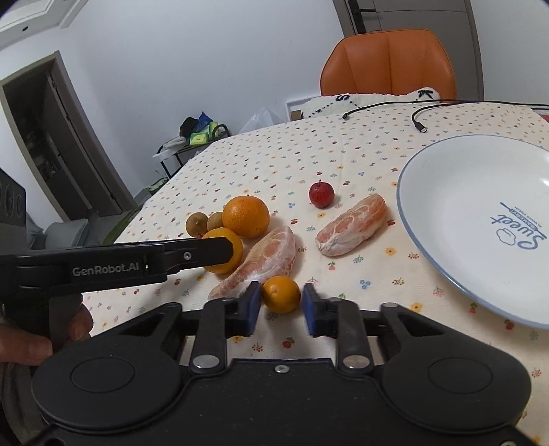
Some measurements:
- the red apple-like fruit aperture needed: 0.024m.
- the white plate distance from viewpoint: 0.180m.
- the red apple-like fruit depth (from camera): 0.239m.
